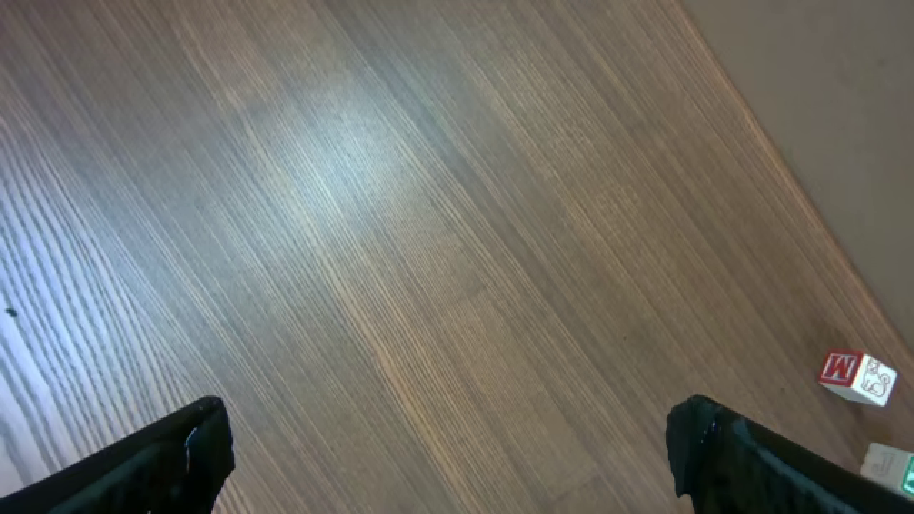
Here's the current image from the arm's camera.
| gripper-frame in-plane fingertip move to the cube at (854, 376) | right: 0.304 m, then down: 0.163 m |
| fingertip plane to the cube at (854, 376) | 0.205 m |
